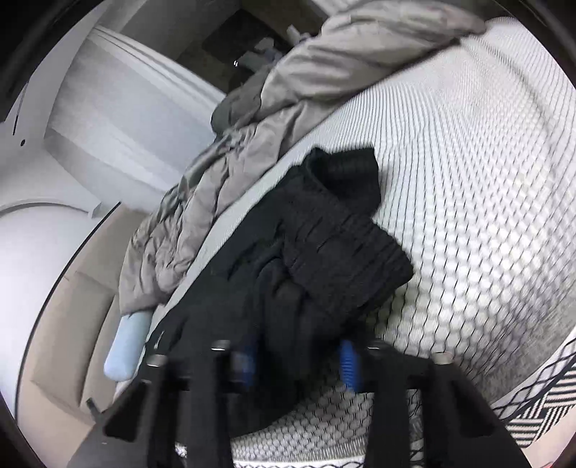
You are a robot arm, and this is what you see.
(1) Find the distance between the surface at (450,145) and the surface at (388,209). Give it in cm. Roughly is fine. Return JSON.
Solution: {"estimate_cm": 10}
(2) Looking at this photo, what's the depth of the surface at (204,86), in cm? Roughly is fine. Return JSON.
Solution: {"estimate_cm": 140}
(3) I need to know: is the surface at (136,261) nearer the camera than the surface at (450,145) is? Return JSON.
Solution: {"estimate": false}
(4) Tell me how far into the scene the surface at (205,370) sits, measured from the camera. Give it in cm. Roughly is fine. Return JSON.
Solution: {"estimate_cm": 6}
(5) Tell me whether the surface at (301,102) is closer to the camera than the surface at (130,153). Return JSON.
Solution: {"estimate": true}
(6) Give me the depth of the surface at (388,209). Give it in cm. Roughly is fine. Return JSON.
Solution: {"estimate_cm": 18}
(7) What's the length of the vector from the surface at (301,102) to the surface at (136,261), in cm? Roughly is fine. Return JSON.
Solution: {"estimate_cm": 118}
